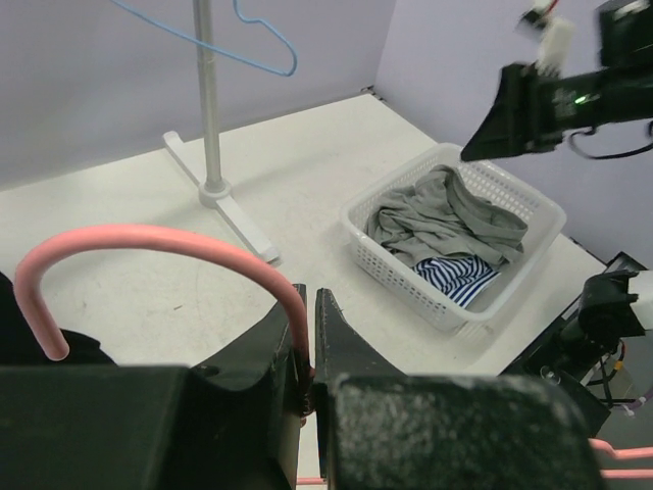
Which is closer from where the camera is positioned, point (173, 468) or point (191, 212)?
point (173, 468)

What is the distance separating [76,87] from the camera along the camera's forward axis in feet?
2.166

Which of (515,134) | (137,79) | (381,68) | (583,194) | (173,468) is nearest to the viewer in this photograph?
(173,468)

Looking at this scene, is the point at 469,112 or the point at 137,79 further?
the point at 469,112

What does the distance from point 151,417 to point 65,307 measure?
61.6cm

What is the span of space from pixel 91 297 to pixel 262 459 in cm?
59.3

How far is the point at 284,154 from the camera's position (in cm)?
84.2

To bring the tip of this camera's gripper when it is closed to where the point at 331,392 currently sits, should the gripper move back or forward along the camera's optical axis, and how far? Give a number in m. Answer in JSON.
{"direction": "back", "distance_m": 0.115}

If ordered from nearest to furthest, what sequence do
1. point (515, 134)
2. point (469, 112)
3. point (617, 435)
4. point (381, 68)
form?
point (515, 134) < point (617, 435) < point (469, 112) < point (381, 68)

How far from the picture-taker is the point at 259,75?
87.0 cm

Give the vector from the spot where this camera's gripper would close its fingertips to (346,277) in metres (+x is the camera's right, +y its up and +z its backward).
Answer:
(0.041, -0.028, -0.506)

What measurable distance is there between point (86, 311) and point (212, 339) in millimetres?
177

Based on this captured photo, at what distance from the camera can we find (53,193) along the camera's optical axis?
0.671m

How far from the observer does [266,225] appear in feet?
2.307

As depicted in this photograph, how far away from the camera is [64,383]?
0.111 ft

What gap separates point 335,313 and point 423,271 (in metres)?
0.498

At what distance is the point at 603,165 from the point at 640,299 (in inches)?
14.83

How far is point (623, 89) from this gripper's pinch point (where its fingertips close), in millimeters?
407

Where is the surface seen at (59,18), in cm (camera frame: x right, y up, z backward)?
(-39.1, 34.0, -58.6)

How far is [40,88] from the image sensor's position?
2.065 feet

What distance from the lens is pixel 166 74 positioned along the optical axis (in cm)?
74.0

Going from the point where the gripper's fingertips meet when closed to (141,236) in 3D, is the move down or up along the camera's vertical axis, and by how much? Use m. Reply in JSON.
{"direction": "up", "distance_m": 0.020}

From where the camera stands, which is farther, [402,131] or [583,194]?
[402,131]

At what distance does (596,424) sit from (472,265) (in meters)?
0.271

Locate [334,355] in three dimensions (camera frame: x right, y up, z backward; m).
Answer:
(0.002, -0.022, -0.084)

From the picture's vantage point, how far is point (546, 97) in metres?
0.426

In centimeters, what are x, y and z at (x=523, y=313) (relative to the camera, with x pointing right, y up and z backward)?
(33.3, -10.7, -66.5)
